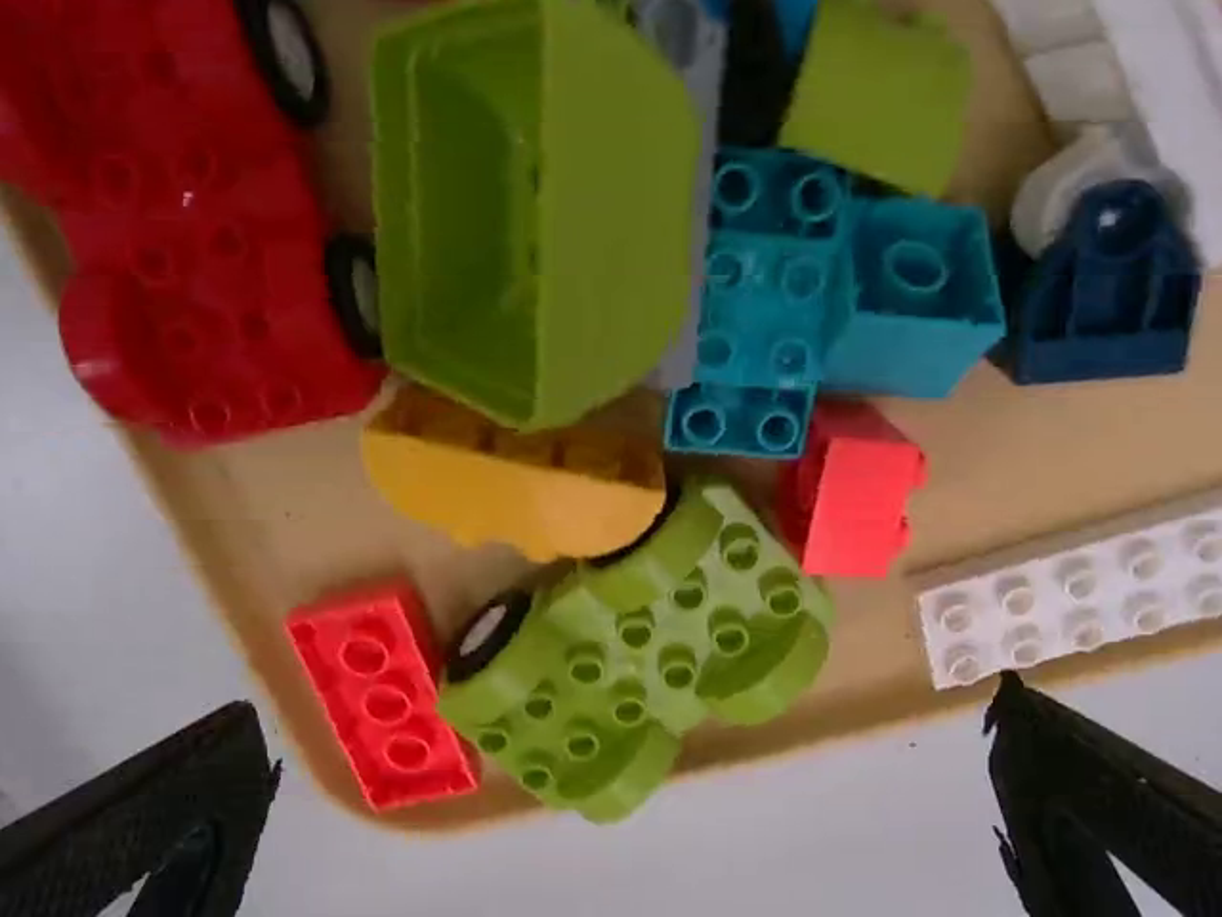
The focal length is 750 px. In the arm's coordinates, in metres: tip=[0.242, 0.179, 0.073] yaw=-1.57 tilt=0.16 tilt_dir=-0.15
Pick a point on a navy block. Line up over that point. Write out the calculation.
Navy block: at (1108, 289)
Where the gripper would land: (622, 529)
Offset right in the picture ≈ 0.094 m
Offset up in the picture ≈ 0.051 m
Picture right, in the arm's axes = (cos(yaw), sin(yaw)) = (cos(-1.57), sin(-1.57)) = (0.001, -1.000)
Picture up, in the arm's axes = (-sin(yaw), cos(yaw)) = (1.000, 0.001)
Move = offset right · picture right + offset up · picture up = 0.094 · (0.001, -1.000) + 0.051 · (1.000, 0.001) = (0.051, -0.094) m
Target = tip + move = (0.242, 0.179) + (0.051, -0.094) = (0.293, 0.085) m
Length of the move = √(0.051² + (-0.094)²) = 0.107 m
Lined up already (within 0.02 m)? 0.107 ≥ 0.02, so no
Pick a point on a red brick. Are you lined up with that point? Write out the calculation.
Red brick: at (382, 696)
Where the gripper would land: (622, 529)
Offset right in the picture ≈ -0.065 m
Offset up in the picture ≈ -0.059 m
Picture right, in the arm's axes = (cos(yaw), sin(yaw)) = (cos(-1.57), sin(-1.57)) = (0.001, -1.000)
Picture up, in the arm's axes = (-sin(yaw), cos(yaw)) = (1.000, 0.001)
Move = offset right · picture right + offset up · picture up = -0.065 · (0.001, -1.000) + (-0.059) · (1.000, 0.001) = (-0.059, 0.065) m
Target = tip + move = (0.242, 0.179) + (-0.059, 0.065) = (0.183, 0.244) m
Length of the move = √((-0.059)² + 0.065²) = 0.088 m
Lined up (within 0.02 m)? 0.088 ≥ 0.02, so no
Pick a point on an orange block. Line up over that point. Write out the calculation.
Orange block: at (506, 490)
Where the gripper would land: (622, 529)
Offset right in the picture ≈ -0.024 m
Offset up in the picture ≈ 0.009 m
Picture right, in the arm's axes = (cos(yaw), sin(yaw)) = (cos(-1.57), sin(-1.57)) = (0.001, -1.000)
Picture up, in the arm's axes = (-sin(yaw), cos(yaw)) = (1.000, 0.001)
Move = offset right · picture right + offset up · picture up = -0.024 · (0.001, -1.000) + 0.009 · (1.000, 0.001) = (0.009, 0.024) m
Target = tip + move = (0.242, 0.179) + (0.009, 0.024) = (0.251, 0.203) m
Length of the move = √(0.009² + 0.024²) = 0.026 m
Lined up already (within 0.02 m)? 0.026 ≥ 0.02, so no
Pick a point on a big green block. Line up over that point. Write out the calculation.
Big green block: at (611, 213)
Where the gripper would land: (622, 529)
Offset right in the picture ≈ -0.002 m
Offset up in the picture ≈ 0.064 m
Picture right, in the arm's axes = (cos(yaw), sin(yaw)) = (cos(-1.57), sin(-1.57)) = (0.001, -1.000)
Picture up, in the arm's axes = (-sin(yaw), cos(yaw)) = (1.000, 0.001)
Move = offset right · picture right + offset up · picture up = -0.002 · (0.001, -1.000) + 0.064 · (1.000, 0.001) = (0.064, 0.002) m
Target = tip + move = (0.242, 0.179) + (0.064, 0.002) = (0.306, 0.181) m
Length of the move = √(0.064² + 0.002²) = 0.064 m
Lined up already (within 0.02 m)? 0.064 ≥ 0.02, so no
